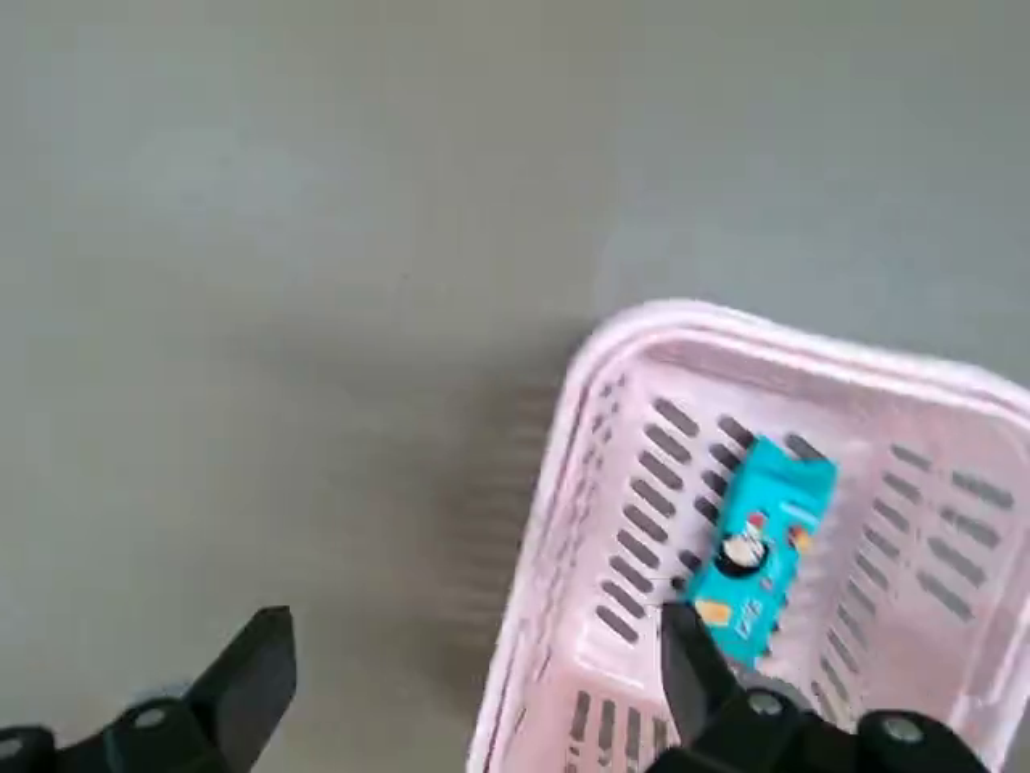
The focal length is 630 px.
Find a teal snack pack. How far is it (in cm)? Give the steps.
Pixel: (778, 498)
Edges: (717, 532), (795, 566)
Apparent size = sqrt((795 - 717)**2 + (566 - 532)**2) = 85 px
True size ~ 4.8 cm
Depth = focal length * true size / apparent size = 630 * 4.8 / 85 = 35.6 cm
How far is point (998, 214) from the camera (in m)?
0.349
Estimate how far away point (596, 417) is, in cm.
28.2
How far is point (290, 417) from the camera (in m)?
0.453
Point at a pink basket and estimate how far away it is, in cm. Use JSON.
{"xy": [906, 615], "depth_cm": 29.7}
